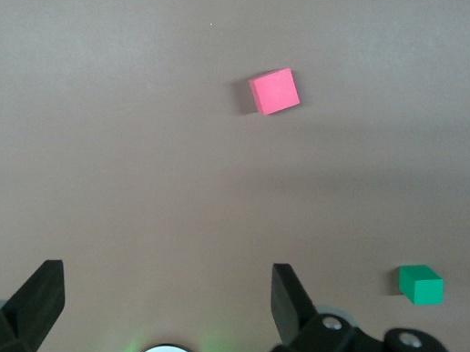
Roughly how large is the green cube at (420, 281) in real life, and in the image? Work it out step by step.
Actual span ≈ 7.2 cm
Endpoints: (420, 265), (420, 305)
Span in the image = 305 - 265 = 40 px
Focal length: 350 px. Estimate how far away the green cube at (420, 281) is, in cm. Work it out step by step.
Distance from the camera = focal length * actual span / span in the image = 350 * 7.2 / 40 = 63.0 cm
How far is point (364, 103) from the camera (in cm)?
61.4
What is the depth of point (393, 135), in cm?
62.3
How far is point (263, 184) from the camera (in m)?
0.650
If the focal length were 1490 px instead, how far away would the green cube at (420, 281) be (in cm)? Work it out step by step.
Distance from the camera = focal length * actual span / span in the image = 1490 * 7.2 / 40 = 268.2 cm
